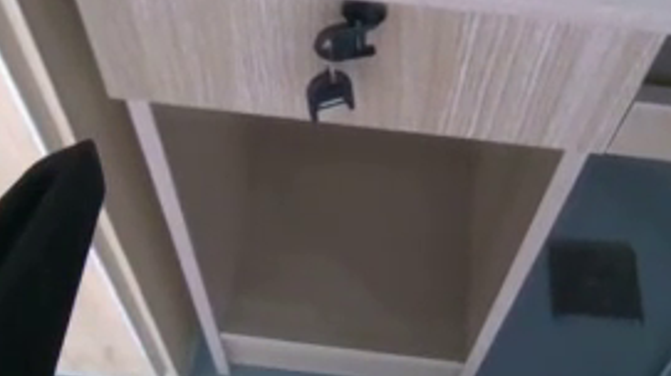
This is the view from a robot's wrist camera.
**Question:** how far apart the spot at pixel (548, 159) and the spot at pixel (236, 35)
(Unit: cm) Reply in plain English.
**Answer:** The segment joining the spot at pixel (548, 159) and the spot at pixel (236, 35) has a length of 25.3 centimetres.

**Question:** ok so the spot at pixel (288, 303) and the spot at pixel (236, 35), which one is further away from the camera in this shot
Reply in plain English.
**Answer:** Comparing how far the spot at pixel (288, 303) and the spot at pixel (236, 35) are from the camera, the farther is the spot at pixel (288, 303).

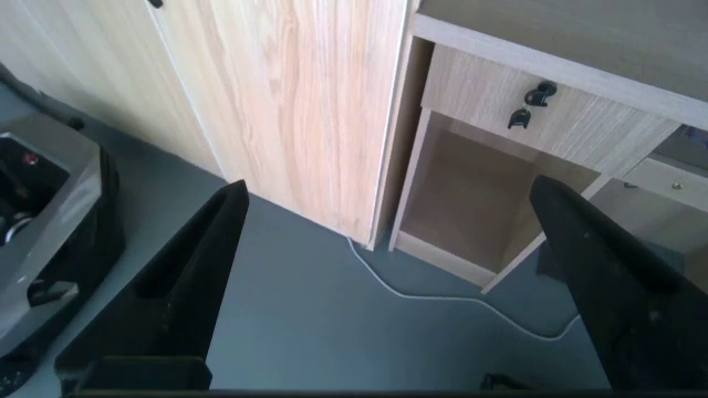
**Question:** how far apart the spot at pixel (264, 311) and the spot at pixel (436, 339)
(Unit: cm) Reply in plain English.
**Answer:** The segment joining the spot at pixel (264, 311) and the spot at pixel (436, 339) has a length of 46.0 centimetres.

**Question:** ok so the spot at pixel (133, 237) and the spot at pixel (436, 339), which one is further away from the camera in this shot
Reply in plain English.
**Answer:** Comparing how far the spot at pixel (133, 237) and the spot at pixel (436, 339) are from the camera, the farther is the spot at pixel (133, 237).

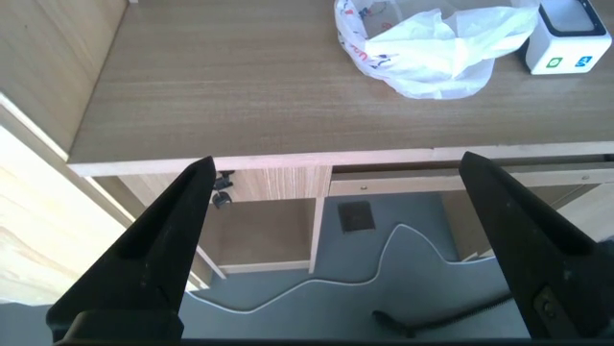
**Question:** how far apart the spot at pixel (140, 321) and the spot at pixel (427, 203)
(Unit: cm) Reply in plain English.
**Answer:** The segment joining the spot at pixel (140, 321) and the spot at pixel (427, 203) has a length of 122.0 centimetres.

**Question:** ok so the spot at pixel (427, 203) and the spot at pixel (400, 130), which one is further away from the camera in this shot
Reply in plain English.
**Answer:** Comparing how far the spot at pixel (427, 203) and the spot at pixel (400, 130) are from the camera, the farther is the spot at pixel (427, 203).

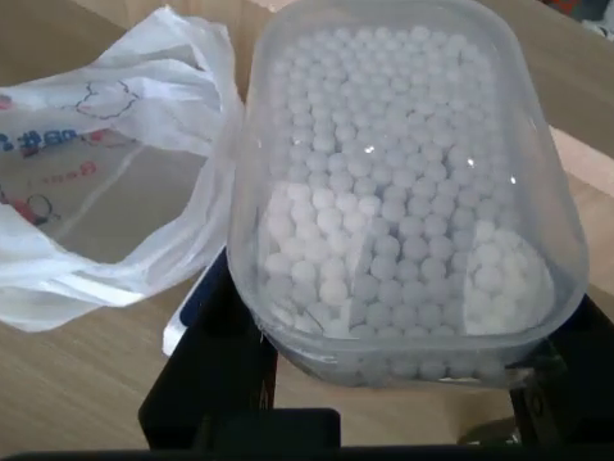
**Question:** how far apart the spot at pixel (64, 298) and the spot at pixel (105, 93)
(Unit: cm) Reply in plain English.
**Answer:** The segment joining the spot at pixel (64, 298) and the spot at pixel (105, 93) has a length of 23.1 centimetres.

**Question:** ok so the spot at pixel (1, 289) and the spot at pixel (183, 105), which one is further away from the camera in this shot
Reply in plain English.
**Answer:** Comparing how far the spot at pixel (1, 289) and the spot at pixel (183, 105) are from the camera, the farther is the spot at pixel (183, 105).

